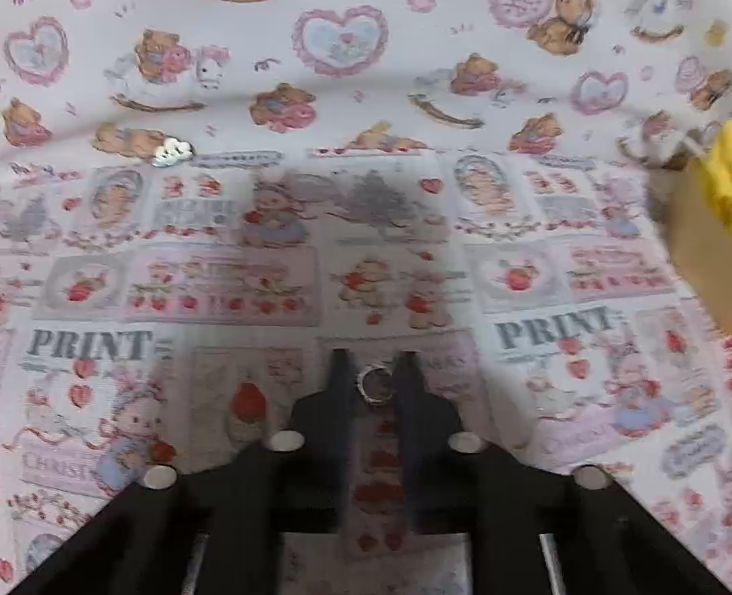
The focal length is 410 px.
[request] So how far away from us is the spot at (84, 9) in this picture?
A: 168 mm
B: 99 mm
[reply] B
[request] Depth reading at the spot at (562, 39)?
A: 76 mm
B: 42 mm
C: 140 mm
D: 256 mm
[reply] C
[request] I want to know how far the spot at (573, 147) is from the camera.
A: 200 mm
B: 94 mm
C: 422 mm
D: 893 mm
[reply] A
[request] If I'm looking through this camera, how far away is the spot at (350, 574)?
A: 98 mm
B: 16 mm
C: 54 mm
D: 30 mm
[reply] A
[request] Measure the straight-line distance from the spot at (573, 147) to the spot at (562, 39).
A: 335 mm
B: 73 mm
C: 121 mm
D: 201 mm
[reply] B
